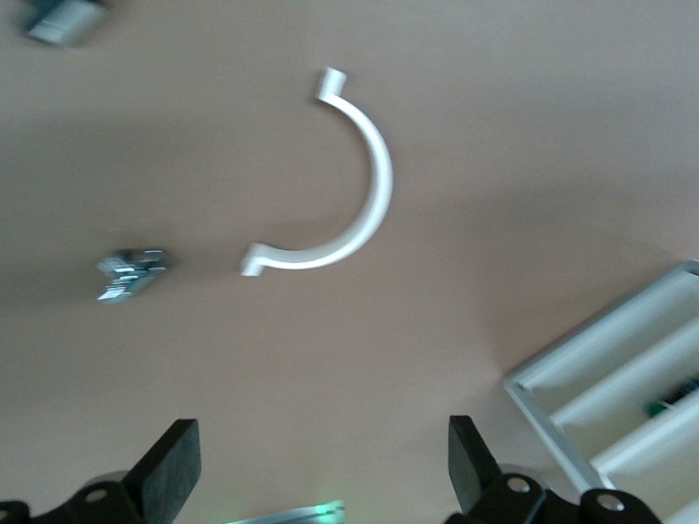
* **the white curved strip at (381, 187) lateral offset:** right by 3.6 cm
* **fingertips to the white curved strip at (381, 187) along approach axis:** 23.4 cm
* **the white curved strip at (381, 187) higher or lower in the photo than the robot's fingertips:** higher
